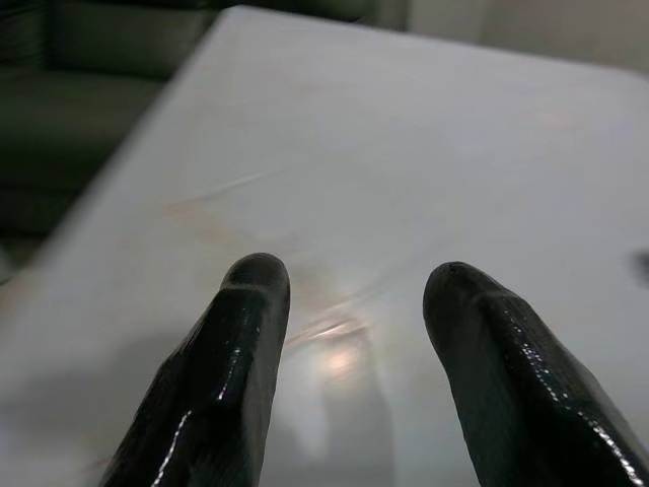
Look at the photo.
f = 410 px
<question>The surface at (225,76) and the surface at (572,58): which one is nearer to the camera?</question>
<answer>the surface at (225,76)</answer>
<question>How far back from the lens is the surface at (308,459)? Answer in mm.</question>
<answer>124 mm</answer>
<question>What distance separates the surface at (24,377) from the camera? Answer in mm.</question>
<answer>127 mm</answer>
